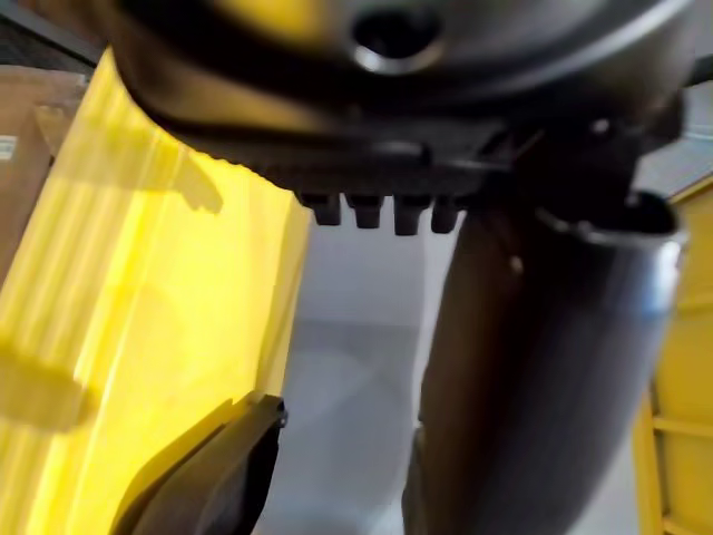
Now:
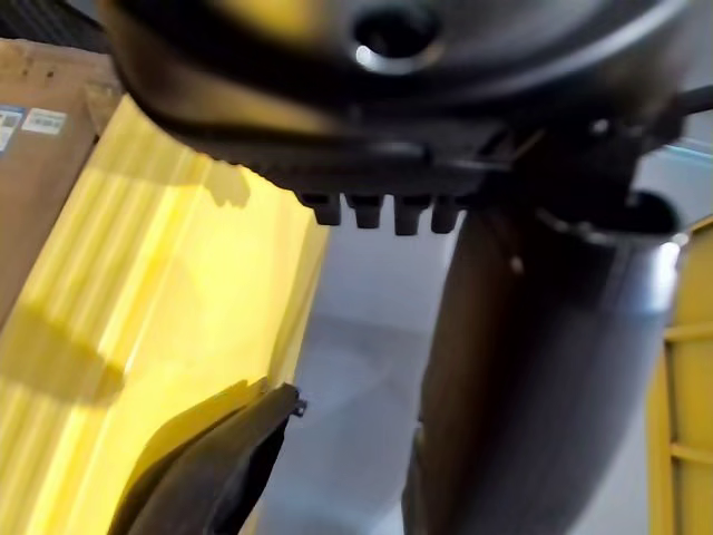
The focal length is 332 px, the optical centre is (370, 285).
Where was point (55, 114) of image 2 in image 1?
[4, 138]
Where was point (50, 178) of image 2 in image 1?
[7, 207]
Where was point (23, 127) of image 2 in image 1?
out of view
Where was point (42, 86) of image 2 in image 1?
out of view
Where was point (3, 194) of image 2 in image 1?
out of view
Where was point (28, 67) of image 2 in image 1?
out of view
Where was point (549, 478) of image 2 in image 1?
on the gripper
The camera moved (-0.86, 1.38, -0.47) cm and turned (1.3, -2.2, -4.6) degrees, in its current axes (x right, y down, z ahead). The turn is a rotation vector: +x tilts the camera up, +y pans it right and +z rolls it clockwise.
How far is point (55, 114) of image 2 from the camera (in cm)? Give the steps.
In image 1: (4, 138)
Lens distortion: too large to triangulate
Depth by eye: about 38.9 cm
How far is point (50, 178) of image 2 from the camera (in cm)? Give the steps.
In image 1: (7, 207)
Lens distortion: too large to triangulate
Depth by eye: about 36.7 cm
